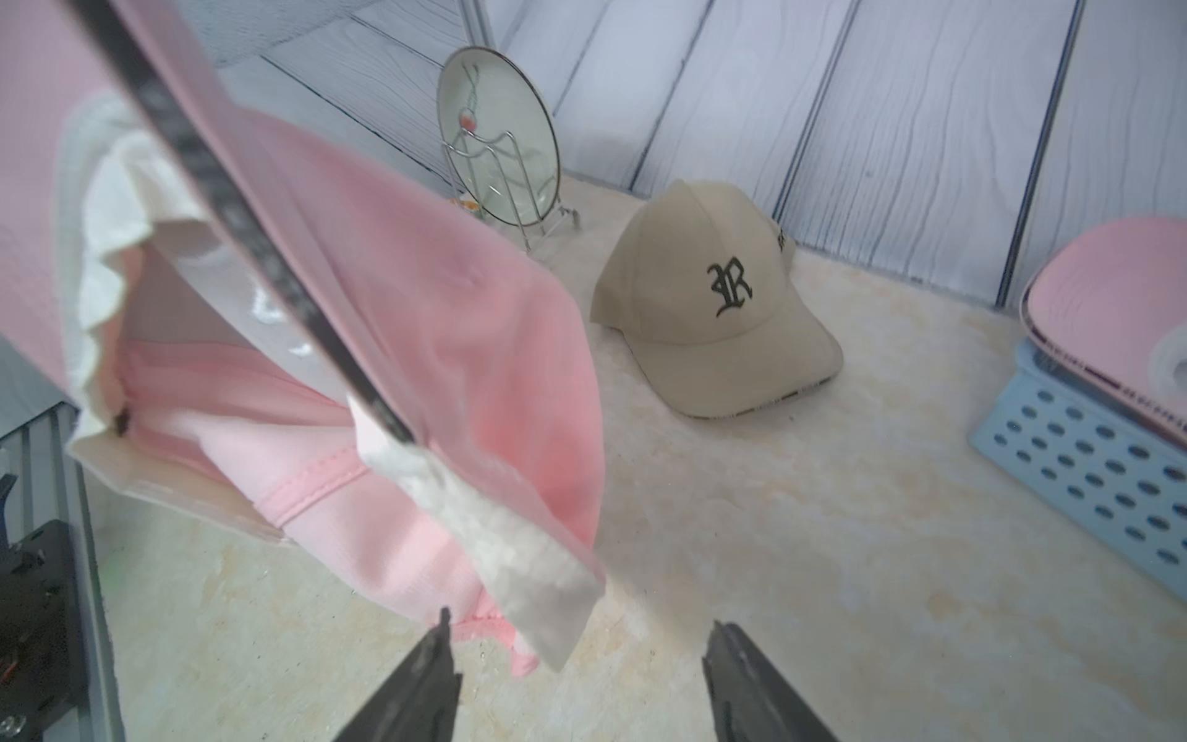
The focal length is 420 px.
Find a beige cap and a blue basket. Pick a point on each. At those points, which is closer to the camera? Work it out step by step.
Beige cap: at (731, 346), depth ≈ 36.0 cm
Blue basket: at (1065, 426), depth ≈ 24.4 cm
Comparison: 24.4 < 36.0
Closer to the camera: blue basket
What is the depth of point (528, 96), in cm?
42.9
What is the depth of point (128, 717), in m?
0.29
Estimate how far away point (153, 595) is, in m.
0.34
